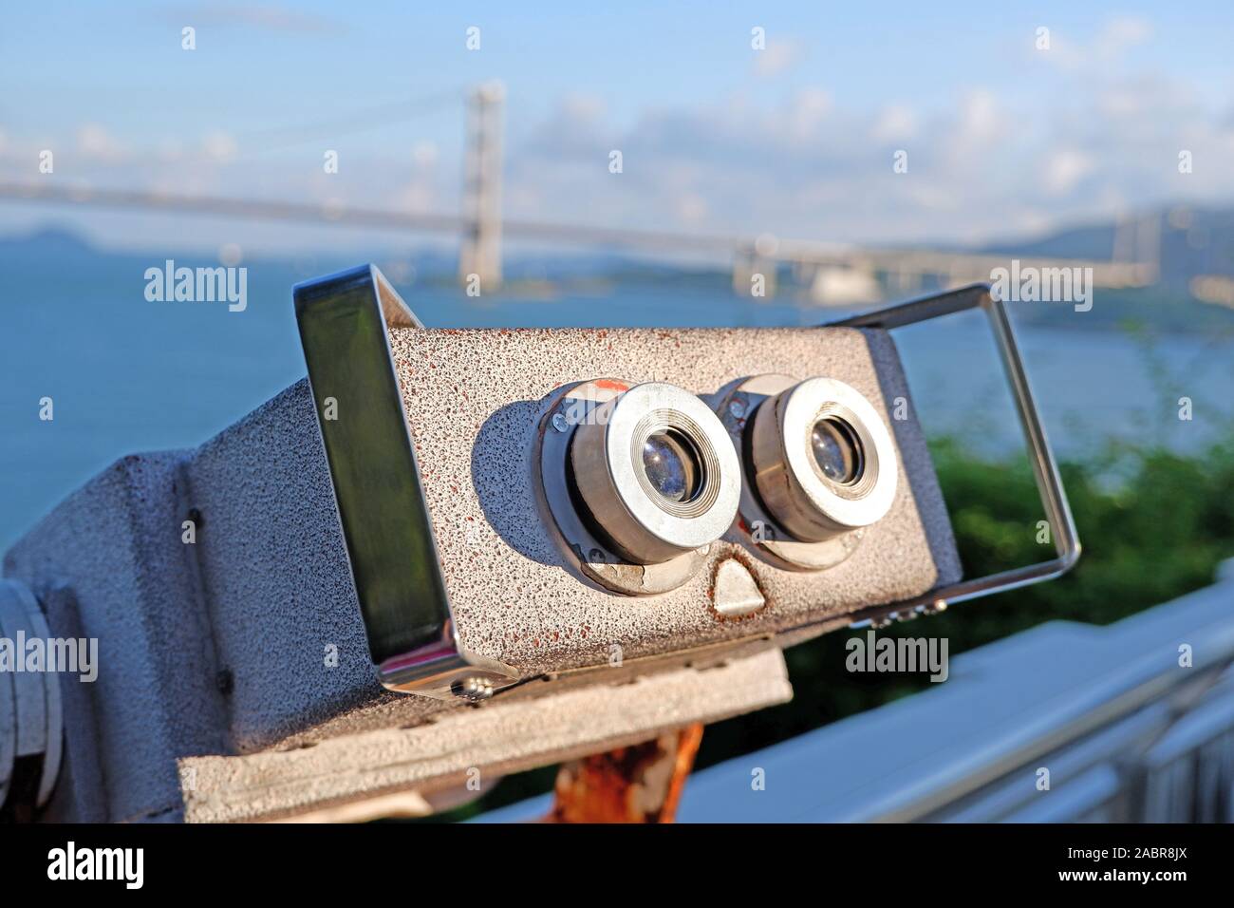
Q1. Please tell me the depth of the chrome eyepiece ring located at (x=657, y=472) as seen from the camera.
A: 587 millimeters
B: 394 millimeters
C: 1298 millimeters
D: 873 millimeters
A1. A

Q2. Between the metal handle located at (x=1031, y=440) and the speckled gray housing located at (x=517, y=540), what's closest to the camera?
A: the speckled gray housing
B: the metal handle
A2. A

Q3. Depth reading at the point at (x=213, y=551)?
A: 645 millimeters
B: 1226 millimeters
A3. A

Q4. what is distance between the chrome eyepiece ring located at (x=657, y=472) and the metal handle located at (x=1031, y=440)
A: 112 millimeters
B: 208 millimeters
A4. B

